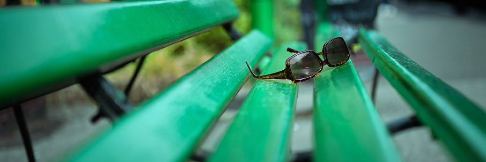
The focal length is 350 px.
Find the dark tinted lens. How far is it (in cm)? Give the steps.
Position in the image: (304, 65)
Edges: (290, 69), (319, 61)
Span in pixels = sqrt((319 - 290)^2 + (69 - 61)^2) = 30 px
Physical span: about 4.4 cm
Distance = focal length * physical span / span in pixels = 350 * 4.4 / 30 = 51.3 cm
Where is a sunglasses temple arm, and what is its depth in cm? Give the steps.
Position in the image: (269, 76)
Edges: (250, 72), (289, 78)
Span in pixels = sqrt((289 - 250)^2 + (78 - 72)^2) = 39 px
Physical span: about 5.8 cm
Distance = focal length * physical span / span in pixels = 350 * 5.8 / 39 = 52.1 cm
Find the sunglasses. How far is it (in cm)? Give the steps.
Position in the image: (310, 62)
Edges: (257, 78), (346, 49)
Span in pixels = sqrt((346 - 257)^2 + (78 - 49)^2) = 94 px
Physical span: about 14.0 cm
Distance = focal length * physical span / span in pixels = 350 * 14.0 / 94 = 52.1 cm
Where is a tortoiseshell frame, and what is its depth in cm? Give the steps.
Position in the image: (289, 72)
Edges: (253, 76), (348, 50)
Span in pixels = sqrt((348 - 253)^2 + (76 - 50)^2) = 98 px
Physical span: about 14.1 cm
Distance = focal length * physical span / span in pixels = 350 * 14.1 / 98 = 50.4 cm
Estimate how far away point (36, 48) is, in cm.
28.8
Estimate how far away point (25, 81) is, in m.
0.279
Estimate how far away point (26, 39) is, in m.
0.285
